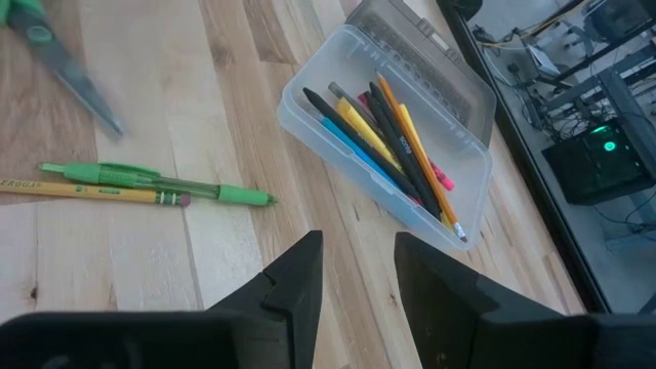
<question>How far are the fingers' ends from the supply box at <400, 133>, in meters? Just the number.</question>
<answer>0.236</answer>
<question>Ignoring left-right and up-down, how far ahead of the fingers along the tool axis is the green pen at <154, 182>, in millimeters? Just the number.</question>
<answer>101</answer>
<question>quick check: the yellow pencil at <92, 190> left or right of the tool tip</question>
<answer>left</answer>
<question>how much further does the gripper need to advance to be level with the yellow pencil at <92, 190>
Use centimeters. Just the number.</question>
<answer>8.3</answer>
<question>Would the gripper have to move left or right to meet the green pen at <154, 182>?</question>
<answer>left</answer>
